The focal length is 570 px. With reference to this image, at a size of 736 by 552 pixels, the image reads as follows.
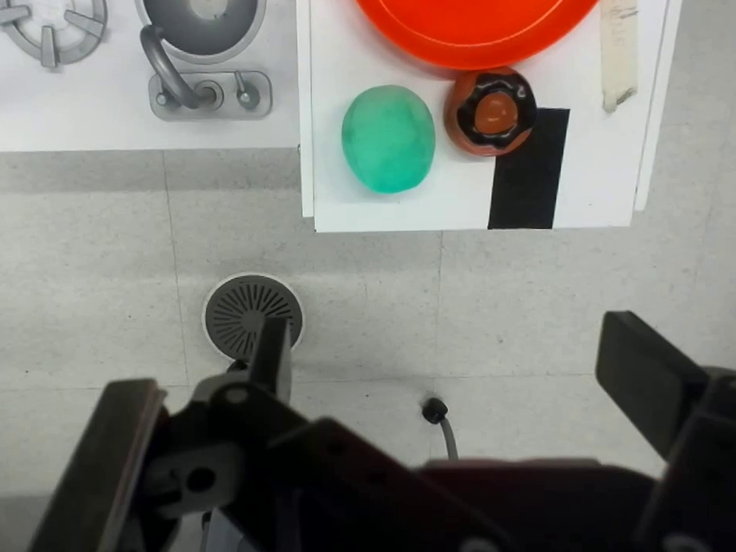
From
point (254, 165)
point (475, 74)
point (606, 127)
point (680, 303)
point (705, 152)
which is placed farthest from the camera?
point (680, 303)

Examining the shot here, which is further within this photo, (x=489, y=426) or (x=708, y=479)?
(x=489, y=426)

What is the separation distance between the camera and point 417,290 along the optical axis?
133.3 cm

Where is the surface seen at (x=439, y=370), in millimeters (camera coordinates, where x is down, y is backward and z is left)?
(231, -1410, -174)

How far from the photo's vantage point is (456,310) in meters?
1.358

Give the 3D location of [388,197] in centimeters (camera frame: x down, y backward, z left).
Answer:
(-5.8, -42.3, -1.5)

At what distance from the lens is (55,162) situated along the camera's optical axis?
1165 millimetres

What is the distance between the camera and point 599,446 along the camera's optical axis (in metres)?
1.525

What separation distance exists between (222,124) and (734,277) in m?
1.263

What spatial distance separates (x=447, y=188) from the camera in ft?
1.391

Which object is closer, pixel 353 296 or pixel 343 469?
pixel 343 469

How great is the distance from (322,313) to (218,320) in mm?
238

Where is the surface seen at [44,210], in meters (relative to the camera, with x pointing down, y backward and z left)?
(-0.141, -1.196, 0.692)

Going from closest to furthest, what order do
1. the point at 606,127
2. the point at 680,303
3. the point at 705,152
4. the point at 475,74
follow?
the point at 475,74, the point at 606,127, the point at 705,152, the point at 680,303

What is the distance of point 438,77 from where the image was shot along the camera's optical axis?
0.397m

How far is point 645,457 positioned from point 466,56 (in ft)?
4.862

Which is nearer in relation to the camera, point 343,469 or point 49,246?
point 343,469

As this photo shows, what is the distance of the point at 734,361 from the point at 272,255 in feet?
3.879

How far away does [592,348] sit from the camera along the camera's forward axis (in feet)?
4.680

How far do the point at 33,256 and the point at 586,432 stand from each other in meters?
1.405

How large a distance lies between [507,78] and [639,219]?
3.548ft

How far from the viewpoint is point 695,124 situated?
1261 mm

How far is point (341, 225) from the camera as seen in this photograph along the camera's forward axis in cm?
42.9
